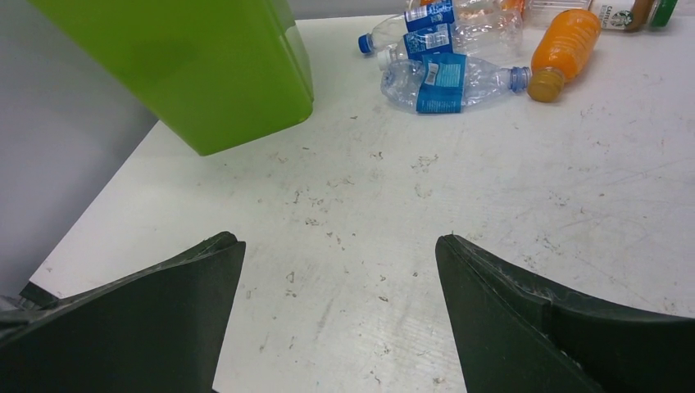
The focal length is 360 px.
Question: If you stretched a string from the spot at (224,57) straight to the spot at (528,162), how long would it be?
Answer: 16.5 inches

Question: Tell me the distance between the camera and the spot at (388,93).
Answer: 21.5 inches

Question: What's the camera depth reading for the spot at (286,363)?
Answer: 15.2 inches

Question: The spot at (224,57) — depth?
Answer: 19.0 inches

Question: Has the spot at (536,372) got more than 1 inch of space between it and the camera? (yes/no)
Answer: yes

Question: For the spot at (53,156) and the spot at (680,126), whose distance to the camera is larger?
Answer: the spot at (53,156)

Question: So how far away from us is the spot at (528,162) in this picture?
Answer: 17.0 inches

